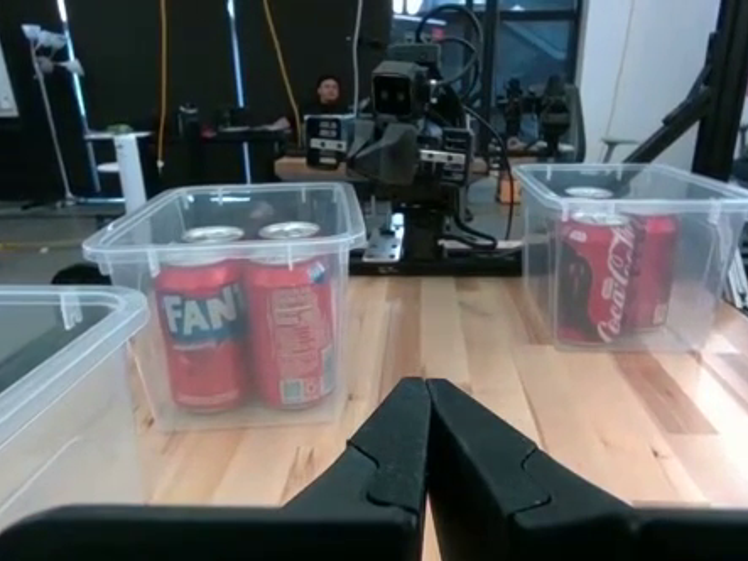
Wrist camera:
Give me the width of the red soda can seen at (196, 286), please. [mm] ~49 millimeters.
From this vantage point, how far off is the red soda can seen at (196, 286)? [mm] ~325 millimeters.
